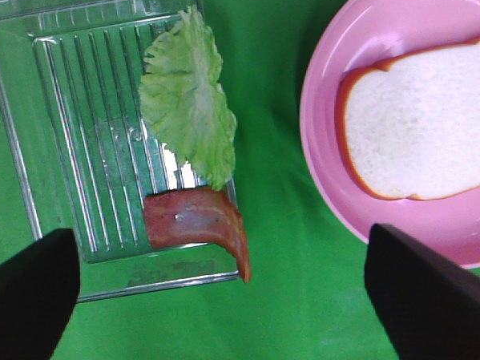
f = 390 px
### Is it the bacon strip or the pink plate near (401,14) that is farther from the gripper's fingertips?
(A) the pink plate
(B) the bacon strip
A

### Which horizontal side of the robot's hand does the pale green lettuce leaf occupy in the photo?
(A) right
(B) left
B

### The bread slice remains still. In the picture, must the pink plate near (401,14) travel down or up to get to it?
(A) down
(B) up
A

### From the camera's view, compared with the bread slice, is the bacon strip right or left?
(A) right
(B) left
B

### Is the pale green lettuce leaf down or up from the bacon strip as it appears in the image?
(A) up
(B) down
A

